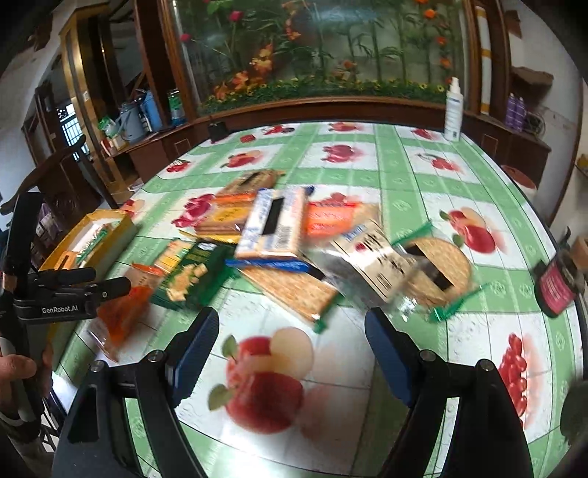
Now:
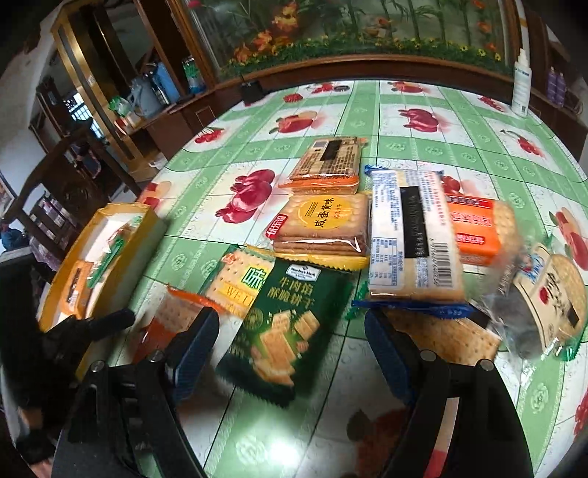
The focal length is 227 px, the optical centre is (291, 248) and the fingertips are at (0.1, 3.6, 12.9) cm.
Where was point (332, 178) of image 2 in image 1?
[239, 195]
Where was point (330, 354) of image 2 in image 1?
[219, 298]
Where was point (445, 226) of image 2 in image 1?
[294, 217]
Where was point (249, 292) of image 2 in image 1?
[177, 260]
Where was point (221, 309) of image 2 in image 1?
[161, 272]
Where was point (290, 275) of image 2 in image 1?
[200, 248]
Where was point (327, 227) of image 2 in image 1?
[225, 221]
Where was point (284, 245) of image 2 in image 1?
[201, 232]
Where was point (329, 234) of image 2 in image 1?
[226, 225]
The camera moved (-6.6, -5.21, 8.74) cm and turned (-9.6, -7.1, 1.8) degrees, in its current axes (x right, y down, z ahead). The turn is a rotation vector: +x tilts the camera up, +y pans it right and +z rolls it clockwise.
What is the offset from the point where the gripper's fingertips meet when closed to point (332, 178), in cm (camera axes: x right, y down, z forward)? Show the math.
Match in image 1: (239, 195)
Lens distortion: too large to triangulate
Depth ≈ 16.9 cm
Right of the camera ≈ 3.2 cm
Down from the camera ≈ -5.5 cm
From the fingertips = (right, down, depth) − fingertips = (3.2, -5.5, 16.9) − (0.1, 3.6, 12.9) = (3.1, -9.1, 4.0) cm
Between the fingers? no
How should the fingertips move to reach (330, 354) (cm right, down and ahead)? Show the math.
Match in image 1: (219, 298)
Lens distortion: small
With the camera's turn undone = (219, 298) rotated by (9.6, 7.1, -1.8) degrees = (251, 260)
Shift in y = 260 − 354 = -94 px
Pixels from centre = 260 − 248 = 12 px
Depth = (focal length × move down − pixels from centre × move ahead) / shift = (227 × (-5.21) − 12 × 8.74) / (-94) = (-1182.67 − 104.88) / (-94) = -1287.55 / (-94) = 13.7 cm
Right of the camera ≈ 2.6 cm
Down from the camera ≈ 7.0 cm
From the fingertips = (right, down, depth) − fingertips = (2.6, 7.0, 13.7) − (0.1, 3.6, 12.9) = (2.5, 3.4, 0.8) cm
Between the fingers? no
